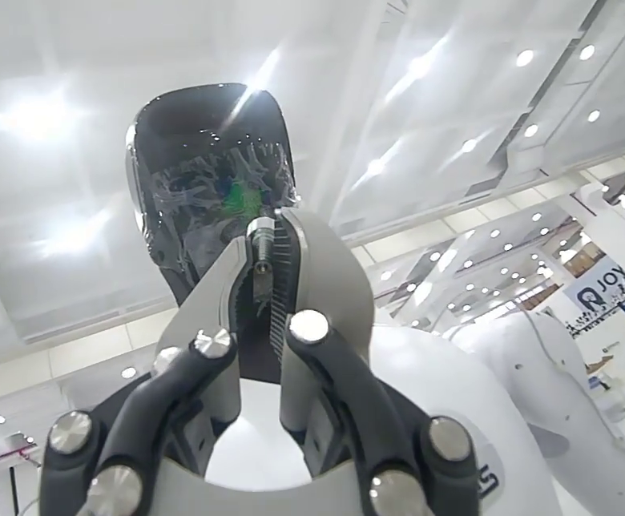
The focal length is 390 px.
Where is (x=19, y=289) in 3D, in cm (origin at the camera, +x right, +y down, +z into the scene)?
(-340.4, 39.4, 404.8)

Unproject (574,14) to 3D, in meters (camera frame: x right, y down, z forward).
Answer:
(3.131, -2.894, 4.681)

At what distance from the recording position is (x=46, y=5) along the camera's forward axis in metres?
2.56

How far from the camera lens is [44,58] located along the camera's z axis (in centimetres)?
276.9

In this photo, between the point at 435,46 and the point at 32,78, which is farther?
the point at 435,46

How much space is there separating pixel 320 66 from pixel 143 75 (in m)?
1.80

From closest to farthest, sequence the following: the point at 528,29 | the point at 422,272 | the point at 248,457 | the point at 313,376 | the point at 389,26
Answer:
the point at 313,376 < the point at 248,457 < the point at 389,26 < the point at 528,29 < the point at 422,272

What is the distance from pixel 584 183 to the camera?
244.76 inches

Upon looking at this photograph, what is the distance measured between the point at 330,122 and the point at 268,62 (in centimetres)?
107.0

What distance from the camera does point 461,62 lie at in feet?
14.99

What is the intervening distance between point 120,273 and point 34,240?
1.09 metres

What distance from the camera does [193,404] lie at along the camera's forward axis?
78mm

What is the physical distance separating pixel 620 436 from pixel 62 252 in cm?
471.9

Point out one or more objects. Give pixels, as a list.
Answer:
- small metal bolt [260,246]

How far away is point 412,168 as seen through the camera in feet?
17.93

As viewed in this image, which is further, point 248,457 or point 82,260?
point 82,260

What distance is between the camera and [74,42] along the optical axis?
2.83m

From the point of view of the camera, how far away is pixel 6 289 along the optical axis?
3959 mm
